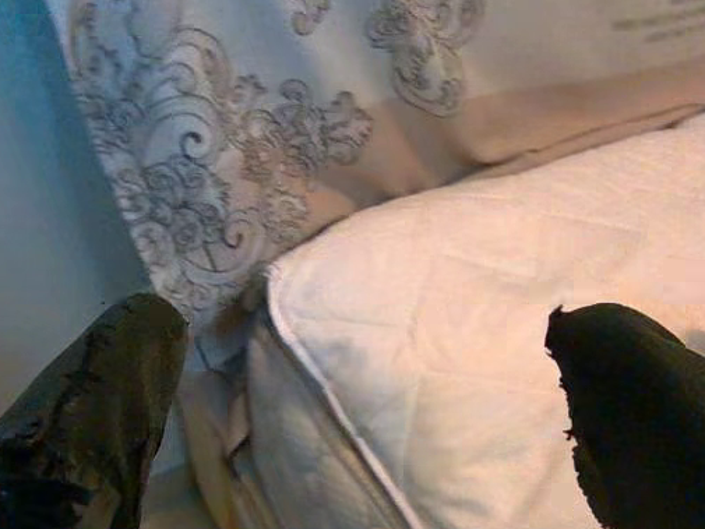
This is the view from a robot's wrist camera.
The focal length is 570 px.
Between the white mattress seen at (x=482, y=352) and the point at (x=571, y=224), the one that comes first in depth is the white mattress seen at (x=482, y=352).
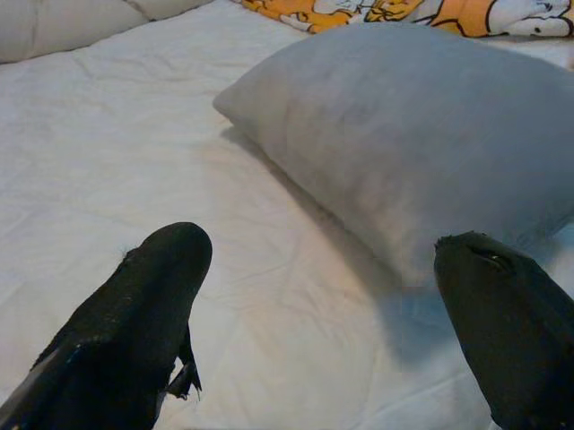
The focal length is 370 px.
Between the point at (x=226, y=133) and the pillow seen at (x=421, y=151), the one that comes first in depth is the pillow seen at (x=421, y=151).
